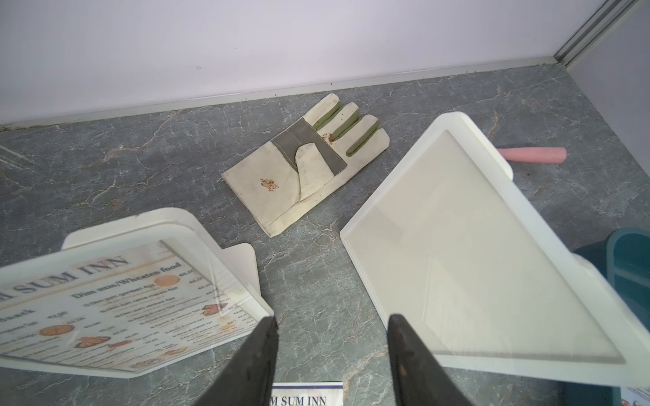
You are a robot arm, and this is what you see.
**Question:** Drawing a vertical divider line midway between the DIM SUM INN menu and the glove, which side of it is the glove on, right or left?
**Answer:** Right

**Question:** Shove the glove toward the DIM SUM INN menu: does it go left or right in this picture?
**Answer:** Left

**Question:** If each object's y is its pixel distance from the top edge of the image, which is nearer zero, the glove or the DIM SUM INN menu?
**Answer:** The glove

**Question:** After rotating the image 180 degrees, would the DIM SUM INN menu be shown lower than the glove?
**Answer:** No

